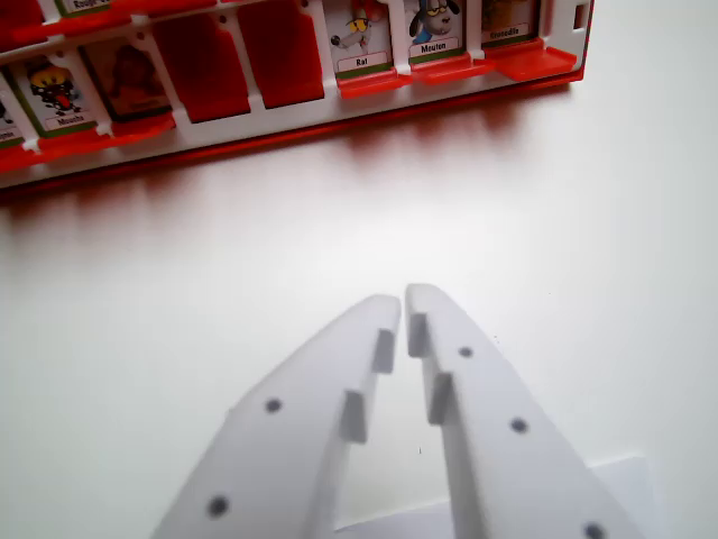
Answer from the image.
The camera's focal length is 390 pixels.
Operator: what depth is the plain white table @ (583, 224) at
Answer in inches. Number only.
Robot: 6.8
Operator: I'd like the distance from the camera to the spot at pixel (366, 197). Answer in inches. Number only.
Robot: 6.9
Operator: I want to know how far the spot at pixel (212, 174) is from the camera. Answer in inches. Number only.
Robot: 7.0
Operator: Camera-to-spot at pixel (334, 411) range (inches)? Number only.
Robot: 2.5
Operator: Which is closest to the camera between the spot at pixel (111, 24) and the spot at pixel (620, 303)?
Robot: spot at pixel (111, 24)
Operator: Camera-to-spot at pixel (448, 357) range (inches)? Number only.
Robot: 3.0
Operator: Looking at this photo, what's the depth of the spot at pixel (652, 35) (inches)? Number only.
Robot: 7.5
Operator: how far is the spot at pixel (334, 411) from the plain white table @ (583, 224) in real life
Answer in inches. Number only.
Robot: 6.1
